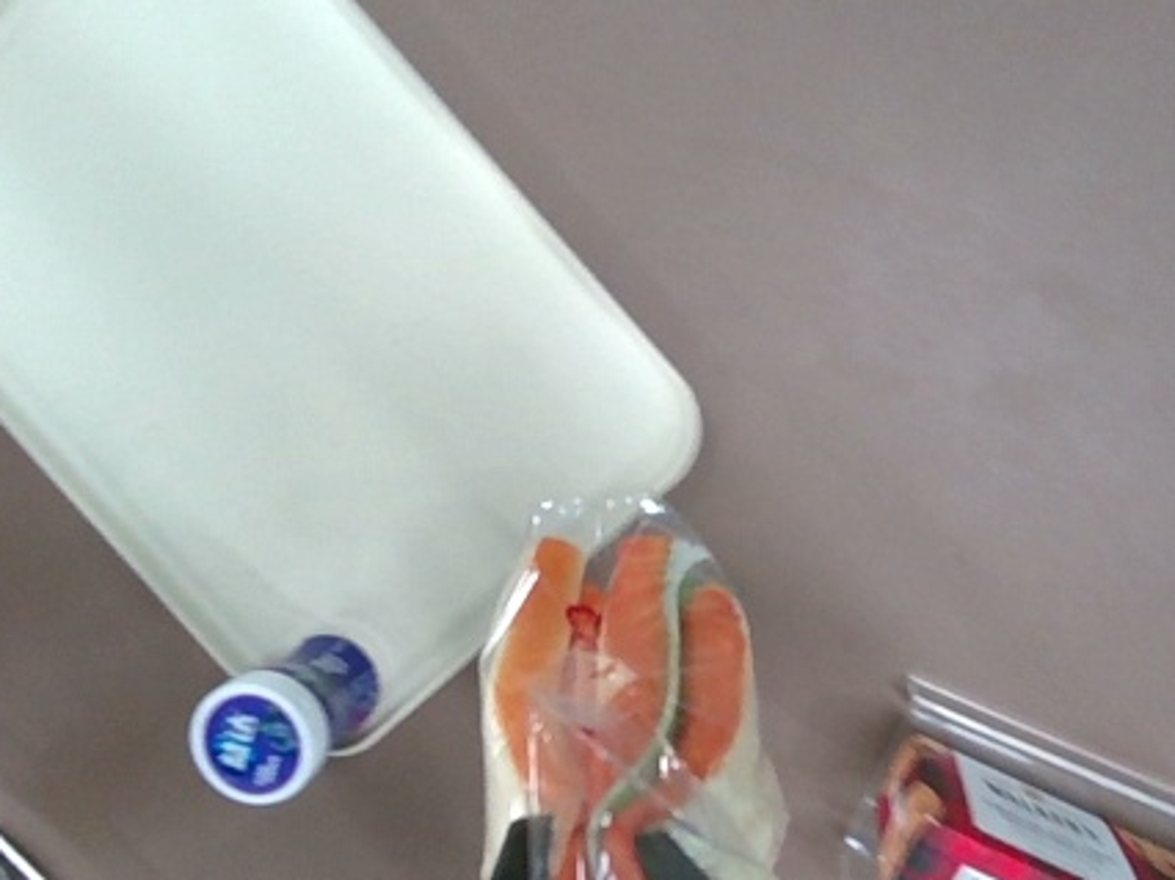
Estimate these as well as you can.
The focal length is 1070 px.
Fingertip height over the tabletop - 0.35 metres
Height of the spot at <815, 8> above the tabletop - 0.00 metres
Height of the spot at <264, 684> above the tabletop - 0.08 metres
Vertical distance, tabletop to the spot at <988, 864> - 0.11 metres
